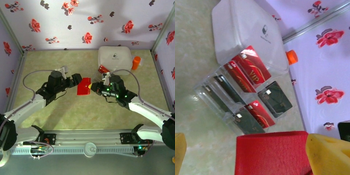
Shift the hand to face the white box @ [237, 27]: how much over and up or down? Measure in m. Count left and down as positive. (0.023, -0.026)
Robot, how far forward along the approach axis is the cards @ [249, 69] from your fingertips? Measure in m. 0.240
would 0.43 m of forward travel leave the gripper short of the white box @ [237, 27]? no
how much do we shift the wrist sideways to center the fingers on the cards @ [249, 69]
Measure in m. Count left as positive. -0.007
